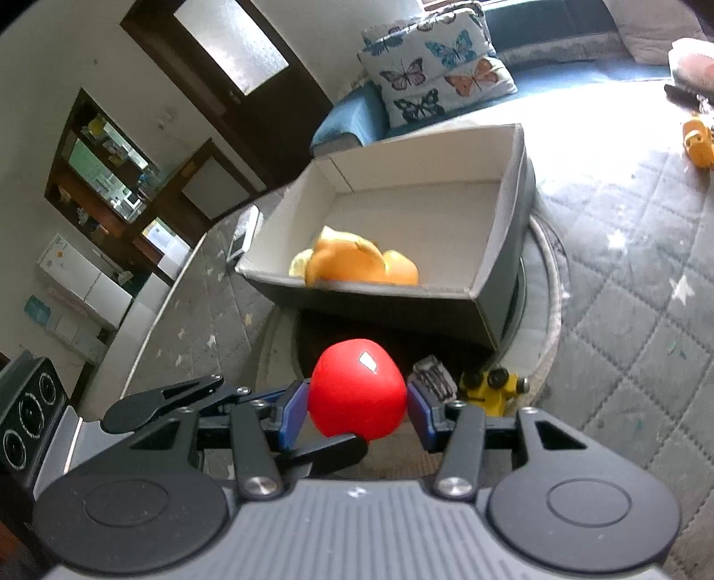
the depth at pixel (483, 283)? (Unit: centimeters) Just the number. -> 18.0
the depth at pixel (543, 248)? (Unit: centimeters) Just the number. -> 24.5
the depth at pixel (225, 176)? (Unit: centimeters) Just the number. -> 242.0
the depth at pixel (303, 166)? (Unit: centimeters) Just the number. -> 244.9
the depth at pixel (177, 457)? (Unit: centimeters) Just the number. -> 6.0
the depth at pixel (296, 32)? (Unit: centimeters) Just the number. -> 139.7
